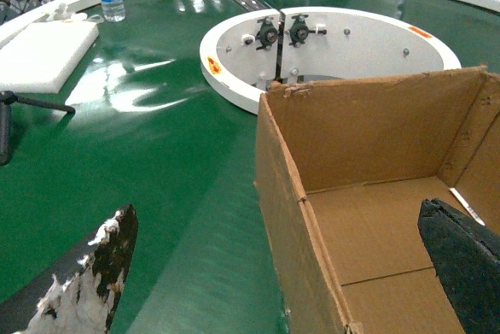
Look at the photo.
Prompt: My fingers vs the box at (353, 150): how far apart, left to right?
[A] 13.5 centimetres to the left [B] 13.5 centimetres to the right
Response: B

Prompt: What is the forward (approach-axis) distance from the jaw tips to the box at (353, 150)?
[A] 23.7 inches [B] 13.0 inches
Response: B

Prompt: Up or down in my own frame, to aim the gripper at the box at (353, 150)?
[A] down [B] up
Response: A

